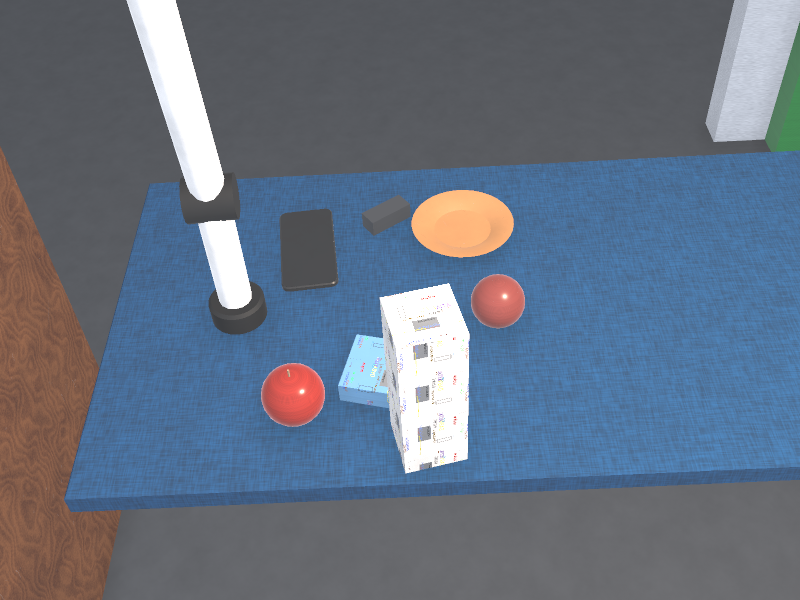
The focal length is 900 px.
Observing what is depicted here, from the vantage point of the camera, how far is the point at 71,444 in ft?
5.038

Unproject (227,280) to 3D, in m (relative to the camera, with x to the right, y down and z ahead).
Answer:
(-0.207, -0.023, 1.086)

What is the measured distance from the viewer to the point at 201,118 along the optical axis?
2.987 feet

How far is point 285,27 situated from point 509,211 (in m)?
2.038

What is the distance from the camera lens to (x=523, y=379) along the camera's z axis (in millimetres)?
1068

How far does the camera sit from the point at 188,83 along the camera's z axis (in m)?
0.869

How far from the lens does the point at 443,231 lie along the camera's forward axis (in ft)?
4.104

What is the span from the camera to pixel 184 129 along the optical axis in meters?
0.907

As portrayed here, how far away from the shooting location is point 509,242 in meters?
1.235

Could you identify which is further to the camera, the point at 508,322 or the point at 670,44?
the point at 670,44

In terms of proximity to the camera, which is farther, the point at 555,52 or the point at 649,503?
the point at 555,52

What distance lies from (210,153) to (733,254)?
2.280ft

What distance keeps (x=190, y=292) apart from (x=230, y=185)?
248 mm

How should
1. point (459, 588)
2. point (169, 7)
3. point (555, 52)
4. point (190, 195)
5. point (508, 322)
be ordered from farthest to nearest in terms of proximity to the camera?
point (555, 52)
point (459, 588)
point (508, 322)
point (190, 195)
point (169, 7)

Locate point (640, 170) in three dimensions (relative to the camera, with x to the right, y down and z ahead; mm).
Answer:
(354, -191, 1330)

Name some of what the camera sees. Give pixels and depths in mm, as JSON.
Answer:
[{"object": "phone", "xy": [308, 250], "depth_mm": 1230}, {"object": "block", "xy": [386, 215], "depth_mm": 1250}]

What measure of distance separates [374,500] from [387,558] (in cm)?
12.7

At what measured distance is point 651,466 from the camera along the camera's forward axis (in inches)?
38.45
